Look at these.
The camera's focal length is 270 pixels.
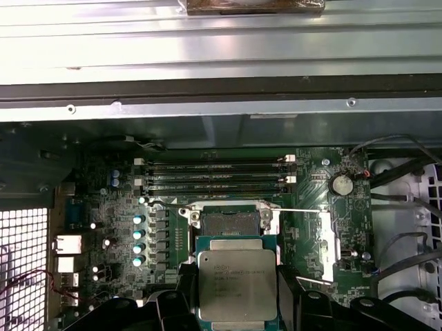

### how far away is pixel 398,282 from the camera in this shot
27.8 centimetres

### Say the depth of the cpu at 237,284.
14.7 centimetres

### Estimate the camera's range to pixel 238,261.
14.8 centimetres

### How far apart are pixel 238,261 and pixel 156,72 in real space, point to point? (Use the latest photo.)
24.0 centimetres

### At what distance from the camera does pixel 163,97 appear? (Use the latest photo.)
13.4 centimetres

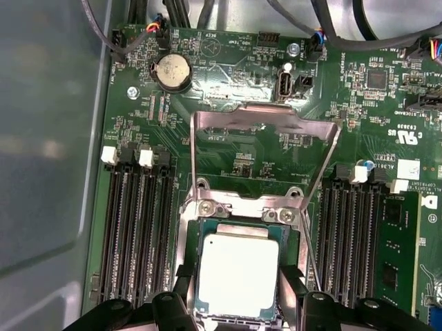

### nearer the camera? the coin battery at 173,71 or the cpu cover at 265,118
The cpu cover

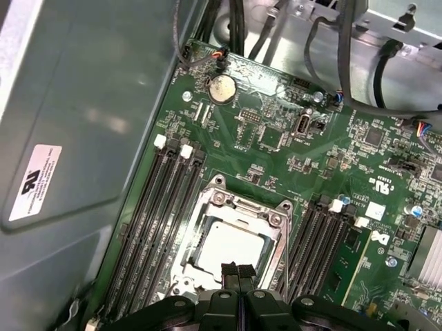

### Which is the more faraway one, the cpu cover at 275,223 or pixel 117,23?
The cpu cover at 275,223

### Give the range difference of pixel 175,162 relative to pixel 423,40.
7.6 centimetres

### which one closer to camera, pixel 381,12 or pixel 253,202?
Pixel 381,12

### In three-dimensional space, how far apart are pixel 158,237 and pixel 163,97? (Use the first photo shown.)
17.2 centimetres

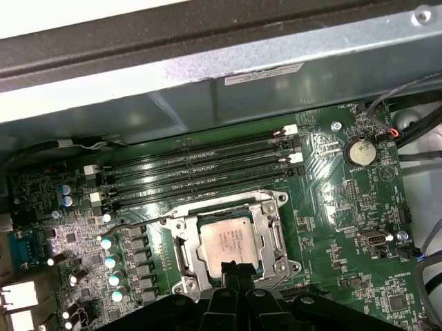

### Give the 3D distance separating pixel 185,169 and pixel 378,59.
14.2 centimetres

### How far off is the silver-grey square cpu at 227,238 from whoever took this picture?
20.5 centimetres

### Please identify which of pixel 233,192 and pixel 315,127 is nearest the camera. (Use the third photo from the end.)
Pixel 315,127

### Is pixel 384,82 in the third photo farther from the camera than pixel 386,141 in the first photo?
No

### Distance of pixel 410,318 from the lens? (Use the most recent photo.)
21.4 centimetres

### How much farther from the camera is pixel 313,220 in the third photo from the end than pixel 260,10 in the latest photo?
9.8 centimetres

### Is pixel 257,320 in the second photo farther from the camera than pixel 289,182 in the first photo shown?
No

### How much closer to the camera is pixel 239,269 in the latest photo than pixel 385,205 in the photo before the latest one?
6.1 centimetres

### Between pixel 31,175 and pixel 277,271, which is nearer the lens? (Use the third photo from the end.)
Pixel 31,175

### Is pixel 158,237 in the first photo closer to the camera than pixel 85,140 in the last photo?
No

